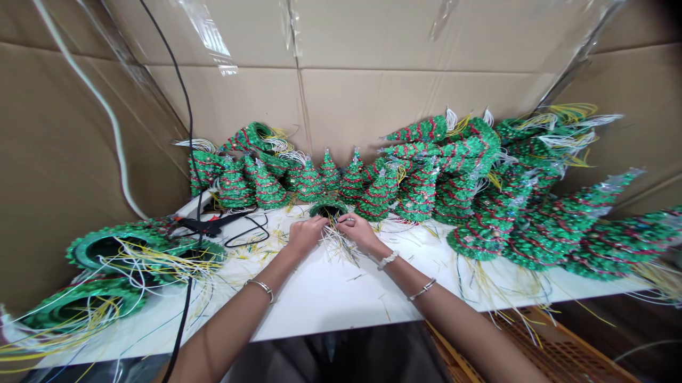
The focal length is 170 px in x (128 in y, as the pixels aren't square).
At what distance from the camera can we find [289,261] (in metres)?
0.323

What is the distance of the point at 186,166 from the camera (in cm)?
50.1

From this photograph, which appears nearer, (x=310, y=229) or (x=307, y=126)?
(x=310, y=229)

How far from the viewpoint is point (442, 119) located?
1.608ft

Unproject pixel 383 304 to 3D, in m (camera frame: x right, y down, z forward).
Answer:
(0.076, 0.257, 0.287)

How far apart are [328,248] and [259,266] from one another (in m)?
0.152

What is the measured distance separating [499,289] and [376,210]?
0.979 feet

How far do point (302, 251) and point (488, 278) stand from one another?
375 millimetres

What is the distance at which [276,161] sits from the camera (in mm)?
475

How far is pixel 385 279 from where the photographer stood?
1.077ft

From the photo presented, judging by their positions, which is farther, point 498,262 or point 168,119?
point 168,119

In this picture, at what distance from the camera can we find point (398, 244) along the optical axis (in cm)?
40.8

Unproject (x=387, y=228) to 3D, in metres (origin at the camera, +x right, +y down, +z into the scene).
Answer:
(0.131, 0.128, 0.452)

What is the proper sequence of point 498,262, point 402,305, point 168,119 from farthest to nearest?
point 168,119 → point 498,262 → point 402,305

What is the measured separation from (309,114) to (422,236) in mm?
556

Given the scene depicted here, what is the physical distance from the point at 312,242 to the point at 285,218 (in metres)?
0.167

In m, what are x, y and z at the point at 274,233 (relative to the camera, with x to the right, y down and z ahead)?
(-0.169, 0.141, 0.437)

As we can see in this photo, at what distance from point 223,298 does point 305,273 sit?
0.146 m

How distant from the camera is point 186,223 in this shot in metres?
0.424

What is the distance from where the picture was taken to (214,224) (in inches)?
17.04

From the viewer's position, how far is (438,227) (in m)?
0.462

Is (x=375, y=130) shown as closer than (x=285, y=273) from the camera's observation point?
No

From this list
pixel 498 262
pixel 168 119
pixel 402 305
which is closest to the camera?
pixel 402 305
